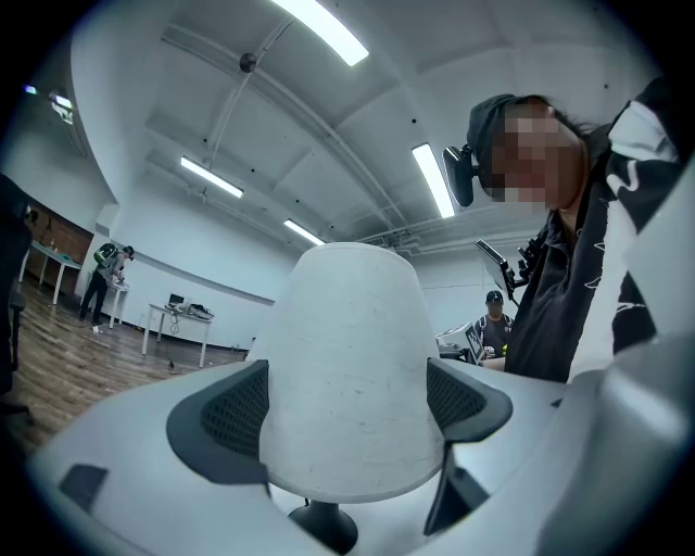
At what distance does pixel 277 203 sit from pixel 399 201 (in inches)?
97.64

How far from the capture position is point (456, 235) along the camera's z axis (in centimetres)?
305.5

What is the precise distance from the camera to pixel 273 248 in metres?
4.198

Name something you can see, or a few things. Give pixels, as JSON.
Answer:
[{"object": "shade", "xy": [349, 369]}]

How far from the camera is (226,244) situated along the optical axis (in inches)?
129.81

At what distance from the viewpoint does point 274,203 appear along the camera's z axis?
3.028m

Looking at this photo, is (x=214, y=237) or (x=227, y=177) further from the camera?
(x=214, y=237)

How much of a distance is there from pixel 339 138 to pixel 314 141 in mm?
355

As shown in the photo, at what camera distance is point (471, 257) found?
2.884 meters

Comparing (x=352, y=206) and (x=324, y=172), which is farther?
(x=352, y=206)

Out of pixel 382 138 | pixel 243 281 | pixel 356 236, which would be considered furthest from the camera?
pixel 356 236

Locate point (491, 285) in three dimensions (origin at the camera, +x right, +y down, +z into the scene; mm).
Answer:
(2614, 98, 2486)

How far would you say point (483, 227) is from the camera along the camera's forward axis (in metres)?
2.673

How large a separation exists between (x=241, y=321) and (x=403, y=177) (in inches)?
185.15

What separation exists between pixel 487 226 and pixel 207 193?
19.125 feet

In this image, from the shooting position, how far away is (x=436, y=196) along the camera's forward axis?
1895 millimetres

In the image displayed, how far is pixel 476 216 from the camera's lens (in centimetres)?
256.9

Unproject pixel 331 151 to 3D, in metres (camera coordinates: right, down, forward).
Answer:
(-0.277, -1.953, 2.113)
